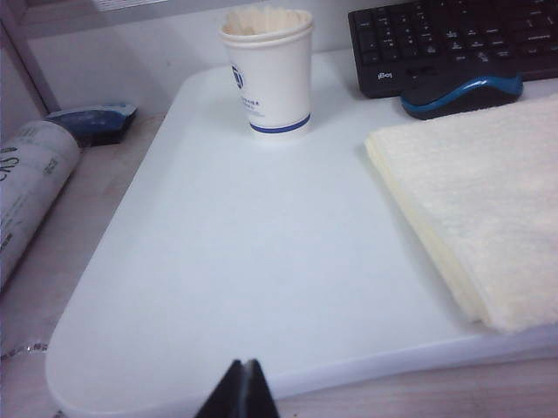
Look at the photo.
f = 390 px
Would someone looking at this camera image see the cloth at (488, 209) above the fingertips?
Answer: Yes.
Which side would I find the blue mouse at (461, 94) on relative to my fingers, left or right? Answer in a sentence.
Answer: Relative to my fingers, the blue mouse at (461, 94) is on my right.
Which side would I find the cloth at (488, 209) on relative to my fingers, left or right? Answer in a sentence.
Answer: Relative to my fingers, the cloth at (488, 209) is on my right.
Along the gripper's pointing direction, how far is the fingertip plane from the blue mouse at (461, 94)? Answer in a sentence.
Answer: For the fingertips to be even with the blue mouse at (461, 94), the arm must advance 26.2 cm.
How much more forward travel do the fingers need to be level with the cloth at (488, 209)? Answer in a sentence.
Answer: The forward offset of the cloth at (488, 209) from the gripper's fingertips along the gripper's axis is 12.5 cm.
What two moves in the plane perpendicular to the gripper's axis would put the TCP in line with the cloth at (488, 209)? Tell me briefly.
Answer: Shift 11.7 cm right and 2.5 cm down.
